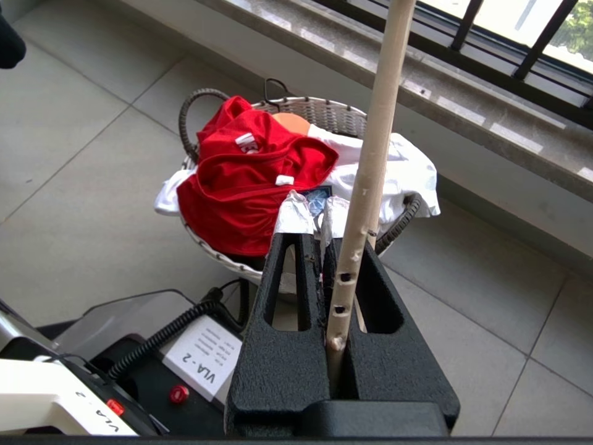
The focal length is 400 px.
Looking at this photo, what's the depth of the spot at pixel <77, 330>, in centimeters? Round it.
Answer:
About 66 cm.
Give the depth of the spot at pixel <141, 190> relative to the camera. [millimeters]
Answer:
About 1039 mm.
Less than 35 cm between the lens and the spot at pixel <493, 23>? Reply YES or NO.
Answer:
NO.
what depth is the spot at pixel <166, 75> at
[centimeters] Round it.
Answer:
About 120 cm.
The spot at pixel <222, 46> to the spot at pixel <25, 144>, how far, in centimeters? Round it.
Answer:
About 62 cm.
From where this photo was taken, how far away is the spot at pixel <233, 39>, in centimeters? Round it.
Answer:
About 103 cm.
